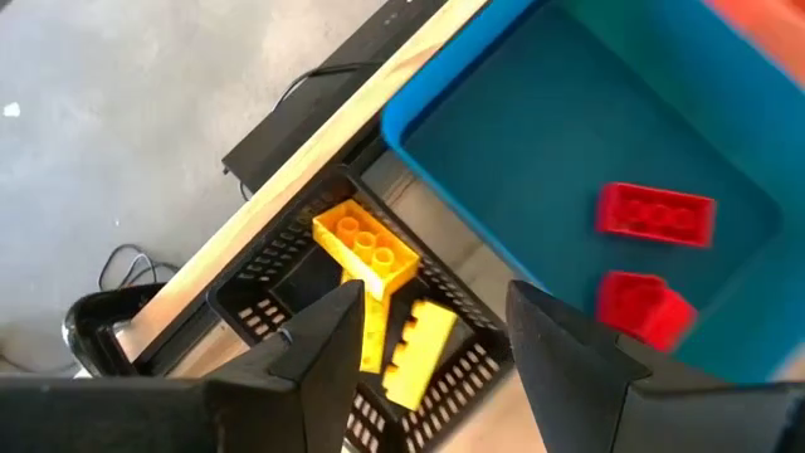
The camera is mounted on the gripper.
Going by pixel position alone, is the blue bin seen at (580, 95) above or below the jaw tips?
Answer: In the picture, the blue bin seen at (580, 95) is above the jaw tips.
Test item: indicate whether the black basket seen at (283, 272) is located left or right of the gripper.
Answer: The black basket seen at (283, 272)? left.
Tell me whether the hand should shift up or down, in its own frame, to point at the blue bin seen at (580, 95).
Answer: To aim directly at the blue bin seen at (580, 95), the end effector must shift, in its own frame, up.
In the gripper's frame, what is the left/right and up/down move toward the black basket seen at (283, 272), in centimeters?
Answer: You'd move 9.4 cm left and 6.7 cm down.
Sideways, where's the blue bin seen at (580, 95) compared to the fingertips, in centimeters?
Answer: Something like 11.6 cm right.
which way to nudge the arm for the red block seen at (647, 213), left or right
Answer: Right, that's it.
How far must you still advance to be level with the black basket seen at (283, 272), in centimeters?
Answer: 15.6 cm in the pointing direction.
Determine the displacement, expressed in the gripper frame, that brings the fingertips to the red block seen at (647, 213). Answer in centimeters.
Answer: Shift 15.0 cm right, 2.6 cm down and 16.1 cm forward.
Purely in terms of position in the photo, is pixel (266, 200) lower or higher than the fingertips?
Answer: Pixel (266, 200) is higher in the photo.
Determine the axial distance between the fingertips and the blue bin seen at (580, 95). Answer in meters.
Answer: 0.214 m forward.
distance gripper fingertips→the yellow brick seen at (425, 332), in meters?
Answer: I'd put it at 0.150 m.
